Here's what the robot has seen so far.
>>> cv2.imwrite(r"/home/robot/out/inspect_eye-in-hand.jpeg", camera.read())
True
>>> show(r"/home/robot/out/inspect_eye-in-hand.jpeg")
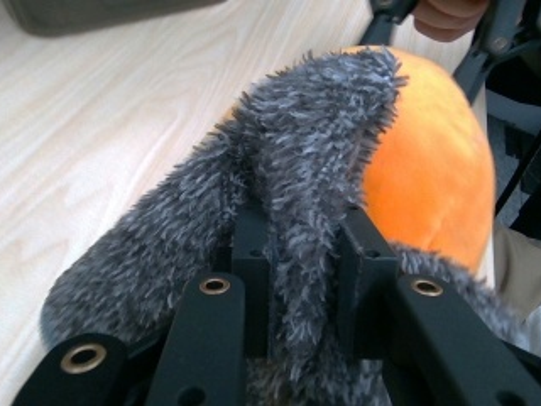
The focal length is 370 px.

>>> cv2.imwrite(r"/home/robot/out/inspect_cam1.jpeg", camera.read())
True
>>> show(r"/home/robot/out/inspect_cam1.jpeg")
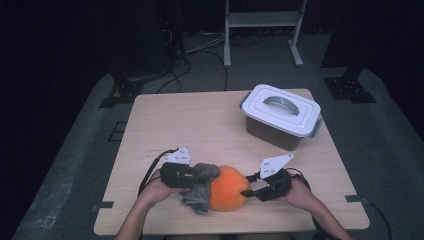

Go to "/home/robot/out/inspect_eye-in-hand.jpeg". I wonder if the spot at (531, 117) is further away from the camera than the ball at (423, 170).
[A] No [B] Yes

B

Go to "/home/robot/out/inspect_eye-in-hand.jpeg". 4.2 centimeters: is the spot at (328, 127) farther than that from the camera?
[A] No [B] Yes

B

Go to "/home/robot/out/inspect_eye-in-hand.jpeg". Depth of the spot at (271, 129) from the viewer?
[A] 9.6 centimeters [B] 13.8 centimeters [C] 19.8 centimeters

A

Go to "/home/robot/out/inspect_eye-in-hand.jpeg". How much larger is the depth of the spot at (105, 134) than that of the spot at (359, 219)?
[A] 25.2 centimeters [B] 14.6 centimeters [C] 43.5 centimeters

B

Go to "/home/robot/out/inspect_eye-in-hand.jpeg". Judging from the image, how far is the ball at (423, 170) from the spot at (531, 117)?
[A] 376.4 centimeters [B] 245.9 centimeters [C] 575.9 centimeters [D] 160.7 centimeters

D

